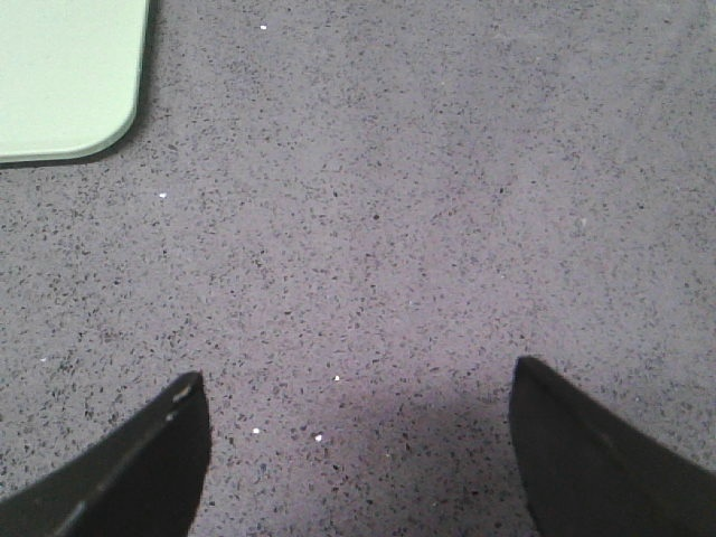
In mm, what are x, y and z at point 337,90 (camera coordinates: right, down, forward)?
(-11, -103, 344)

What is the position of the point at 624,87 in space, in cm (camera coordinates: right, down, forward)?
(17.1, -10.6, 35.2)

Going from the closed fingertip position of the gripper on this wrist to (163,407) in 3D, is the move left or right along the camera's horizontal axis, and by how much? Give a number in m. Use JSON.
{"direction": "left", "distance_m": 0.036}

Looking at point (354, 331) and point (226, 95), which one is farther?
point (226, 95)

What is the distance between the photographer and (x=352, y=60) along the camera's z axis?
0.36m

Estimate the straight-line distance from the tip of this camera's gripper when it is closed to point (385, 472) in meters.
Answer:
0.14

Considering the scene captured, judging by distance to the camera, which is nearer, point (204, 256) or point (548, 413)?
point (548, 413)

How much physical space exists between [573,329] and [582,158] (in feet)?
0.36

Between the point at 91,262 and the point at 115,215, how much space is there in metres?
0.03

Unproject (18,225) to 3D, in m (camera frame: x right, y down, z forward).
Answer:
(-0.176, -0.016, 0.291)

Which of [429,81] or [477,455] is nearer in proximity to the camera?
[477,455]

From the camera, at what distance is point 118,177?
307 mm

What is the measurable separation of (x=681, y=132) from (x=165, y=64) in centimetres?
32.0

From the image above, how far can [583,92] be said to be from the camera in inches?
13.71

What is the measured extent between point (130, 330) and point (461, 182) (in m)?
0.19

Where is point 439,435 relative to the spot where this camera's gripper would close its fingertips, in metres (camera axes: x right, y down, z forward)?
(0.034, 0.048, 0.128)

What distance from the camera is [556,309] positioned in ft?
0.91

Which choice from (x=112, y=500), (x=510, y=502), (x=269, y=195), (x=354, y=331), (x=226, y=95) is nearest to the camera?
(x=112, y=500)

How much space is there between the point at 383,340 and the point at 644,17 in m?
0.30

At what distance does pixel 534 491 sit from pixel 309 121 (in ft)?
0.87

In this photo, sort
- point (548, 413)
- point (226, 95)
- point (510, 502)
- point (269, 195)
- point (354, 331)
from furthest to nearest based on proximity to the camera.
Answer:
point (226, 95), point (269, 195), point (354, 331), point (510, 502), point (548, 413)

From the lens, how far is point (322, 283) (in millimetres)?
279

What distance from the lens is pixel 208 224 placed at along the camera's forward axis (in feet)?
0.96

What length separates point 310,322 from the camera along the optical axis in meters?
0.27

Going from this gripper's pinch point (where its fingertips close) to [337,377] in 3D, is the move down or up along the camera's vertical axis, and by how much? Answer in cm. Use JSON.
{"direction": "down", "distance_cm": 2.5}

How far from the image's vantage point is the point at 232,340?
0.864ft

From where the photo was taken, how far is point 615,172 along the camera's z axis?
31.9 centimetres
